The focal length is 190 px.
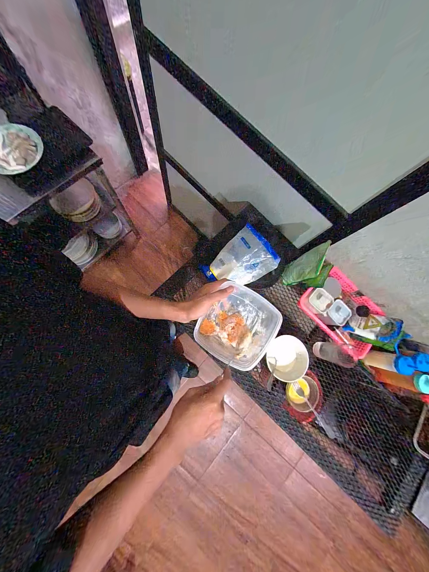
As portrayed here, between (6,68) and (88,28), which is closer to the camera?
(6,68)

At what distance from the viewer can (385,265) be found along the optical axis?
634 millimetres

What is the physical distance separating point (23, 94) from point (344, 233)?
3.973 feet

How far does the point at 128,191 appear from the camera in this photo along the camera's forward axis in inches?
61.59

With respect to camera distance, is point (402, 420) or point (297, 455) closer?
point (402, 420)

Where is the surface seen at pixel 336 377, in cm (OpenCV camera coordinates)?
(48.4, 36.3, 73.9)

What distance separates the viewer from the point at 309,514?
49.87 inches

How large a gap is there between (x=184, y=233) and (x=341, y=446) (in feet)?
4.973

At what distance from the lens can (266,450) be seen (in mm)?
1371

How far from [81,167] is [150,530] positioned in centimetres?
215.4

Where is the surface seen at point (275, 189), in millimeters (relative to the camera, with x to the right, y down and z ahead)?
(226, -357, 689)

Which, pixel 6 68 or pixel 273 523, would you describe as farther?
pixel 273 523

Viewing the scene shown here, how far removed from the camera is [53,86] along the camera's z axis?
2.875ft

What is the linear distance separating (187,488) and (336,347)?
1.504 metres

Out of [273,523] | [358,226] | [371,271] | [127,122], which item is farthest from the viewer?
[273,523]

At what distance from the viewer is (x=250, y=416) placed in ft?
4.463

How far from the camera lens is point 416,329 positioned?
73.5 centimetres

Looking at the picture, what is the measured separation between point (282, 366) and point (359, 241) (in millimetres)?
509

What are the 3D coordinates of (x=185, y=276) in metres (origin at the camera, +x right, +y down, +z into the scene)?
(-0.117, -0.037, 0.767)

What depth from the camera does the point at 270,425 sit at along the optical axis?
4.399 feet

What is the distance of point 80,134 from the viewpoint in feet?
2.464

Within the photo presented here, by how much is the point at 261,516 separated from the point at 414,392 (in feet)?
4.668

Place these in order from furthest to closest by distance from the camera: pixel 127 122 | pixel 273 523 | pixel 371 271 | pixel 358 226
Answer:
pixel 273 523
pixel 127 122
pixel 371 271
pixel 358 226
